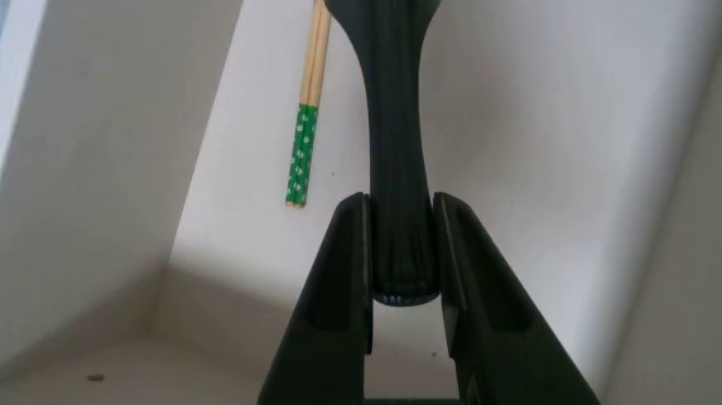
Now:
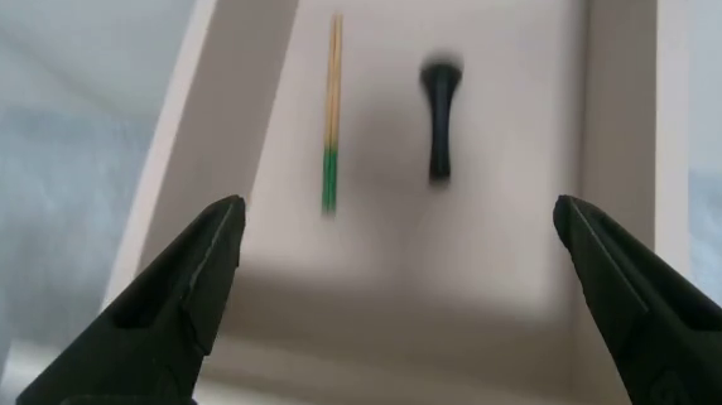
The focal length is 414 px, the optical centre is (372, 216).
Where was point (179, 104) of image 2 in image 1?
[9, 53]
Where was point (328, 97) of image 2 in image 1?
[314, 22]
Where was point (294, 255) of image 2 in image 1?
[248, 253]
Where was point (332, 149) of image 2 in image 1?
[311, 104]
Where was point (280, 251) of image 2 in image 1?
[230, 246]
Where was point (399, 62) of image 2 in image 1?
out of view
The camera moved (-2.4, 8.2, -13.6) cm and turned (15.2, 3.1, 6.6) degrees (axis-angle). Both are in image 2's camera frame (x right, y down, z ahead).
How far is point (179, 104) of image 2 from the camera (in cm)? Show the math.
Same point in image 1: (9, 53)
Lens distortion: small
Without the rotation = (9, 53) rotated by (-15.2, -3.1, -6.6) degrees = (-21, 208)
Disparity in x = -21 − 179 = -200 px
Pixels from centre = -21 − 372 = -393 px
Depth = (focal length × move right − pixels from centre × move ahead) / disparity = (414 × (-2.4) − (-393) × (-13.6)) / (-200) = (-993.6 − 5344.8) / (-200) = -6338.4 / (-200) = 31.7 cm
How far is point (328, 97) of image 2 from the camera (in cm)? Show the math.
Same point in image 1: (314, 22)
Lens distortion: small
Without the rotation = (314, 22) rotated by (-15.2, -3.1, -6.6) degrees = (282, 151)
Disparity in y = 151 − 97 = 54 px
Pixels from centre = 151 − 216 = -65 px
Depth = (focal length × move down − pixels from centre × move ahead) / disparity = (414 × 8.2 − (-65) × (-13.6)) / 54 = (3394.8 − 884) / 54 = 2510.8 / 54 = 46.5 cm
